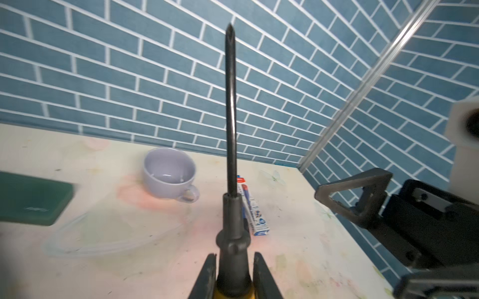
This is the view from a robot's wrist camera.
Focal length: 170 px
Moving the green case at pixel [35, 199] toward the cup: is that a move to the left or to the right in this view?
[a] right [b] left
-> [a] right
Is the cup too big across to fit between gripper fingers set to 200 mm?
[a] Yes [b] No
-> [b] No
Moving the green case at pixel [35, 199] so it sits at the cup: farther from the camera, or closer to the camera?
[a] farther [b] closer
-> [a] farther
